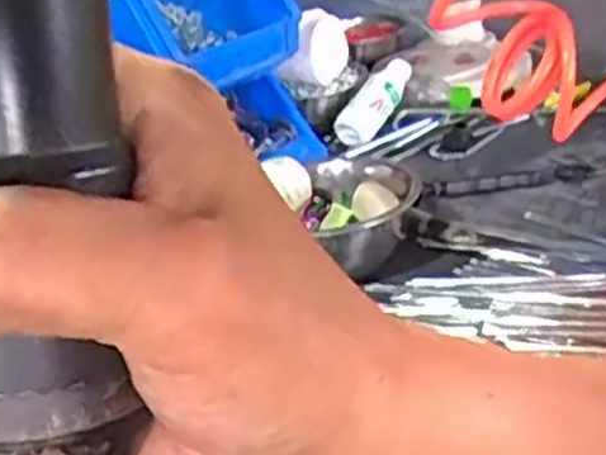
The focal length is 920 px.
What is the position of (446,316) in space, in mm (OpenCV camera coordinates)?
(122, 75, 773)

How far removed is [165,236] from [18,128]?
0.034m

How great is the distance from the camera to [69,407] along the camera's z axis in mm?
159

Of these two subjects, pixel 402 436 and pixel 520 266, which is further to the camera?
pixel 520 266

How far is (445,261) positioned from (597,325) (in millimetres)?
202

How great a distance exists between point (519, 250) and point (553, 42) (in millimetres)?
289

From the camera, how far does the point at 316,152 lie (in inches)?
44.24

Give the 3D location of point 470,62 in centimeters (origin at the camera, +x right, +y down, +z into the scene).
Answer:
(27.6, -27.1, 149.9)

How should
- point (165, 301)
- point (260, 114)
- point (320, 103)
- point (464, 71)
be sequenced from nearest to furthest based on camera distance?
1. point (165, 301)
2. point (260, 114)
3. point (320, 103)
4. point (464, 71)

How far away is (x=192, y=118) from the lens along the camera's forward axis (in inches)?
6.89

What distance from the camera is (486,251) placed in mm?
870

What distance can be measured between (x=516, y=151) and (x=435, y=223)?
234mm

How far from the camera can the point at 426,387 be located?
0.640 feet

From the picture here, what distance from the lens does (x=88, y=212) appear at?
0.471ft

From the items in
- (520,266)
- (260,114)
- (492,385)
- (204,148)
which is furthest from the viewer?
(260,114)

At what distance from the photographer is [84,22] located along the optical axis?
16.2 centimetres

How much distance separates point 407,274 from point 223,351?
0.716 m

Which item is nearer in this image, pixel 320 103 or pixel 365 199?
pixel 365 199

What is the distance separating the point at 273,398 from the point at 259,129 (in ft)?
3.297

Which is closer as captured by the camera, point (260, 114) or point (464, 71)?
point (260, 114)

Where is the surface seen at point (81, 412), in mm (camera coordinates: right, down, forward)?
(-38, 32, 160)

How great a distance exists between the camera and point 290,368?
6.25 inches

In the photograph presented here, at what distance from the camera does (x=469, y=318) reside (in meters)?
0.766
